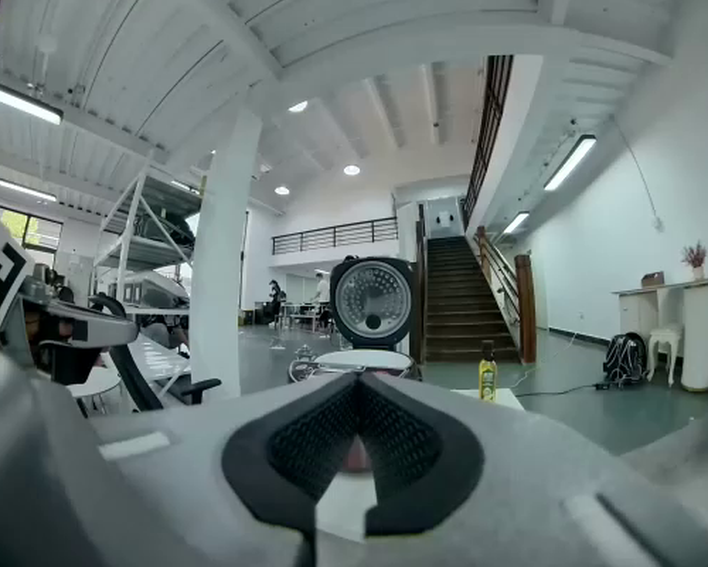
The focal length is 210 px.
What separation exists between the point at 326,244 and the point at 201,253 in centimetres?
580.8

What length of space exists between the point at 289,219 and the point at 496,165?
6.699 m

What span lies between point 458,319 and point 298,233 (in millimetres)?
5977

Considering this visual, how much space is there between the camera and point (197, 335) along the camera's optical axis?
3.796ft

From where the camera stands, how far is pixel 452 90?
346.4 centimetres

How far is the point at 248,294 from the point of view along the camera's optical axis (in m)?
6.544

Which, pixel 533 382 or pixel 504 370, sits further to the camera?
pixel 504 370

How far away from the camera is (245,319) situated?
6.143 metres

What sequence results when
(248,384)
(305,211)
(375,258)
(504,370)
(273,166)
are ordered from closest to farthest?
(375,258) → (504,370) → (248,384) → (273,166) → (305,211)

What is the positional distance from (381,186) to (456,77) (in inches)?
143.20

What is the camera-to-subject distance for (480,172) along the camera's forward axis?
346.0 cm

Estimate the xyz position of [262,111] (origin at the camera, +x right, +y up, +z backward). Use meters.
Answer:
(-0.789, 1.437, -1.409)

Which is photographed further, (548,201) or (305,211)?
(305,211)

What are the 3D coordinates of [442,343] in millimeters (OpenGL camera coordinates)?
(1195, -833, -2748)

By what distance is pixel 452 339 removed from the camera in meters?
2.736

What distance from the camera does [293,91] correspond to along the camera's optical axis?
1249 millimetres

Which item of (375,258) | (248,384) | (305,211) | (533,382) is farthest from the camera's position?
(305,211)

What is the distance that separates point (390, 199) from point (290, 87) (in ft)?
17.351

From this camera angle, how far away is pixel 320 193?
22.825 ft

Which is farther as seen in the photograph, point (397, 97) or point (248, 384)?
point (397, 97)

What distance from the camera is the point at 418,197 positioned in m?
5.957

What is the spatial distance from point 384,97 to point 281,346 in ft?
19.738

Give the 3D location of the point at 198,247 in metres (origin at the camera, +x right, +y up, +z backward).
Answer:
(-1.025, 0.222, -1.229)
